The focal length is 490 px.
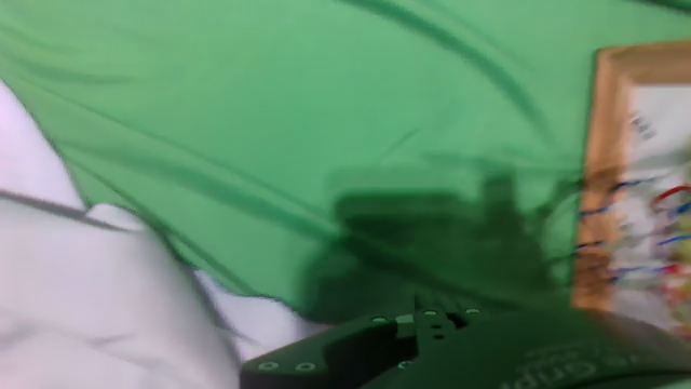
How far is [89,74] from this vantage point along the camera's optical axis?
1.171 feet

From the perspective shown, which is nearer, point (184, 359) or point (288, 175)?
point (184, 359)

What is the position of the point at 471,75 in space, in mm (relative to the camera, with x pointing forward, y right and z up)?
(380, 92, 94)

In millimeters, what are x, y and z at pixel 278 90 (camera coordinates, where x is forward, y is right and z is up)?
(370, -56, 81)

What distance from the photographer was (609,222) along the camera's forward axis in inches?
15.43

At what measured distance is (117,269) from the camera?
12.14 inches

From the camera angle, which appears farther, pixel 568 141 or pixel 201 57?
pixel 568 141

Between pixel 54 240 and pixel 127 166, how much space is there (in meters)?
0.094

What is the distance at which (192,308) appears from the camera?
34.1cm

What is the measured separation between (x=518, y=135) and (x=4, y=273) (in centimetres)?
35.8

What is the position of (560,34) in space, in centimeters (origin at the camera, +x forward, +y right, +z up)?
(38.2, 16.2, 12.6)

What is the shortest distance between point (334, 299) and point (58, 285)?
0.644ft

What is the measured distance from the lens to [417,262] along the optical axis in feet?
1.315

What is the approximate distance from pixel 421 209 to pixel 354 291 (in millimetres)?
87

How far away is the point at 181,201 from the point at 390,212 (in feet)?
0.534

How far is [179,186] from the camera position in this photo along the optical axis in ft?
1.229

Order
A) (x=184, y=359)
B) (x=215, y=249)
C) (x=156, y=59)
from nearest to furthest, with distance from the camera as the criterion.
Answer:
1. (x=184, y=359)
2. (x=156, y=59)
3. (x=215, y=249)

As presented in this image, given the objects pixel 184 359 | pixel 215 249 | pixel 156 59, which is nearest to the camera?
pixel 184 359

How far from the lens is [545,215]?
1.329ft

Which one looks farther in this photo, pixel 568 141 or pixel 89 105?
pixel 568 141

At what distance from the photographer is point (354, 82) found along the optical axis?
374 mm

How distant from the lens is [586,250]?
1.338ft

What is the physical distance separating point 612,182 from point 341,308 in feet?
0.780
